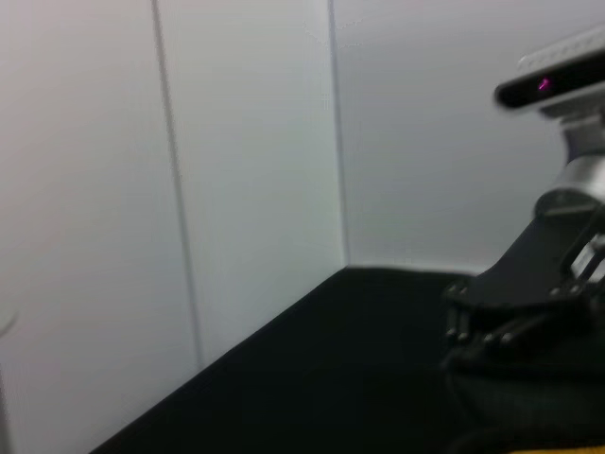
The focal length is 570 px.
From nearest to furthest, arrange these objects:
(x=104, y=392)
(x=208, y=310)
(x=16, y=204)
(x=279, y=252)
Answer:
(x=16, y=204) < (x=104, y=392) < (x=208, y=310) < (x=279, y=252)

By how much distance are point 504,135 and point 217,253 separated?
0.426m

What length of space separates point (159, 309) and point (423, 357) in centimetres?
26.9

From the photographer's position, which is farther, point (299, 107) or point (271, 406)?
point (299, 107)

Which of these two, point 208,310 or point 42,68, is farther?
point 208,310

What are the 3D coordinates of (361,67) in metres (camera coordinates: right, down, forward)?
(0.094, -0.237, 0.839)

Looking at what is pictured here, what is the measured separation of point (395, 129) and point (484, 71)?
0.140m

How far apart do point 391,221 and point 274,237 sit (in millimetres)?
229

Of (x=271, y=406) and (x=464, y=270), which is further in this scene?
(x=464, y=270)

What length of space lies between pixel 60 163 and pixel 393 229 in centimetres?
54.0

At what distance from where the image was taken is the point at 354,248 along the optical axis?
90.2cm

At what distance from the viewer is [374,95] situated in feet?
2.754

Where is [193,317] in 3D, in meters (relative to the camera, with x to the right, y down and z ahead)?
(-0.104, 0.087, 0.578)

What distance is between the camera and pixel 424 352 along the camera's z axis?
60.2 centimetres

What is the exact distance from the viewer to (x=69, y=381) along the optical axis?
1.474ft

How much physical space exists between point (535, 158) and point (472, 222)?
11.9 centimetres

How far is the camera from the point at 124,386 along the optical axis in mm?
498

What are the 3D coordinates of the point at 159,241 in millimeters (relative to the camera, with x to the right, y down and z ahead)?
(-128, 11, 537)

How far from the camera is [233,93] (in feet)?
2.083

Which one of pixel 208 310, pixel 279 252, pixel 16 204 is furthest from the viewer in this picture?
pixel 279 252

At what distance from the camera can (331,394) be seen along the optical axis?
53.2 centimetres

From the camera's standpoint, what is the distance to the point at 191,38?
0.570m

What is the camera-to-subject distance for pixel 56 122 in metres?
0.440
